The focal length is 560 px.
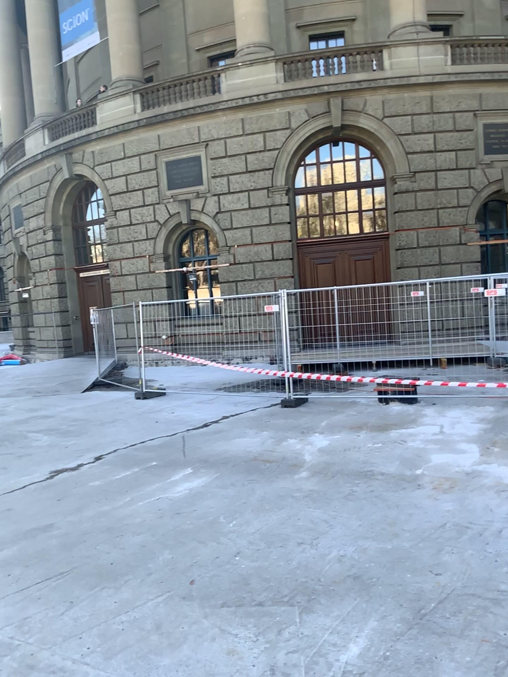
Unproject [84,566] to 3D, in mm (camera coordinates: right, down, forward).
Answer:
(-1075, 1502, 3582)

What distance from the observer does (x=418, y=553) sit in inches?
140

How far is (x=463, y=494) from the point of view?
4.56m

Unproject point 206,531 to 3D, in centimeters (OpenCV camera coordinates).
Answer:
(-34, 146, 407)

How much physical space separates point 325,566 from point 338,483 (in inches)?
63.2

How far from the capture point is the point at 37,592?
129 inches

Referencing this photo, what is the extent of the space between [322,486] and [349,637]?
2.28 m

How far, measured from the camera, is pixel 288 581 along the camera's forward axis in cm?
325

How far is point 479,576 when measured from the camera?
321 cm

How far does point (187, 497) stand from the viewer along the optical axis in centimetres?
486

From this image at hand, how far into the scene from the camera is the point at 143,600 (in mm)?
3111

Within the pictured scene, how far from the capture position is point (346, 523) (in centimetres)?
409

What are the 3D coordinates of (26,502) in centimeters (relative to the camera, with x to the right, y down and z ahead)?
(-199, 151, 493)

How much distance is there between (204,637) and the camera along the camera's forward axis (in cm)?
273
